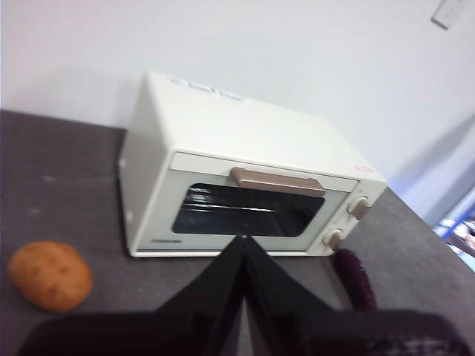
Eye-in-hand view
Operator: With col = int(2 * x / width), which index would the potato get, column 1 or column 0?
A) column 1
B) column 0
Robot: B)
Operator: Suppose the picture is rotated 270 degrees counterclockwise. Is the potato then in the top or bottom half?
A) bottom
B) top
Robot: B)
